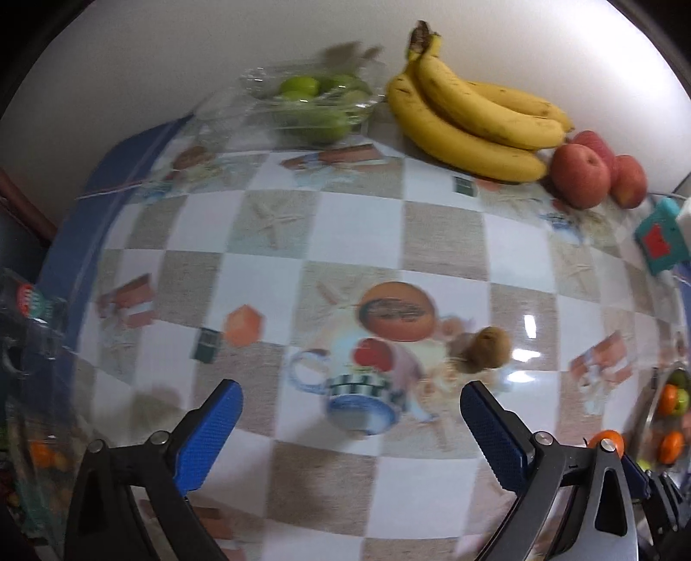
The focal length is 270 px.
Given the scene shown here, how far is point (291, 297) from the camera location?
0.177 meters

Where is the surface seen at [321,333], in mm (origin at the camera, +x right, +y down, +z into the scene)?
(-18, 19, 168)

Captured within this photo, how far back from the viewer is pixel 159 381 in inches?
6.29

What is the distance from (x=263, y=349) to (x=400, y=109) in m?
0.228

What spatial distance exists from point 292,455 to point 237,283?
0.410 ft

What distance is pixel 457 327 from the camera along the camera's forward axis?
16.5 centimetres

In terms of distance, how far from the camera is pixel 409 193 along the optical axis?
7.85 inches

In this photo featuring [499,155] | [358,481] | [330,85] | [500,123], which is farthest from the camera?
[330,85]

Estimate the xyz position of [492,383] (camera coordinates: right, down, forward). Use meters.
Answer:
(0.094, 0.053, 0.152)

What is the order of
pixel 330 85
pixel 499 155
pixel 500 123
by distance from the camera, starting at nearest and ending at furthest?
pixel 500 123 → pixel 499 155 → pixel 330 85

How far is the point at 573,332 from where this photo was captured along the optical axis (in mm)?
158

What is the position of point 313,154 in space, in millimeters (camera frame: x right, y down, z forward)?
(-35, -143, 223)

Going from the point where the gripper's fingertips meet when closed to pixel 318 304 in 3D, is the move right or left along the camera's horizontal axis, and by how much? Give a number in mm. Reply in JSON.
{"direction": "left", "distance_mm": 21}

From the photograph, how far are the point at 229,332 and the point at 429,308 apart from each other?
0.452 ft

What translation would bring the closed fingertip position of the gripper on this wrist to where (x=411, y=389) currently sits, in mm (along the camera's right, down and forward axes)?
(38, 18, 24)

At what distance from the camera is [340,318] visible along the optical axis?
171 mm

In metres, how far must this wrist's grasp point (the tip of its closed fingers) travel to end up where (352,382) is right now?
0.030

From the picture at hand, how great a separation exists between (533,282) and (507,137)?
0.424 feet

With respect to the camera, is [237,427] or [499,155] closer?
[237,427]

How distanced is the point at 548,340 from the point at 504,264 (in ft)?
0.223

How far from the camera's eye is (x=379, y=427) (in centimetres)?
14.8

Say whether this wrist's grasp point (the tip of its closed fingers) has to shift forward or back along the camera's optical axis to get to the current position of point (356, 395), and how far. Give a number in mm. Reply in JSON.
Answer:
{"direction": "forward", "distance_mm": 25}

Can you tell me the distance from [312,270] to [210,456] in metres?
0.136

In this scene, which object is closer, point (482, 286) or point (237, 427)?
point (237, 427)

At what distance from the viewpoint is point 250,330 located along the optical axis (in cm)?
17.0

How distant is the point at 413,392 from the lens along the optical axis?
0.154 meters
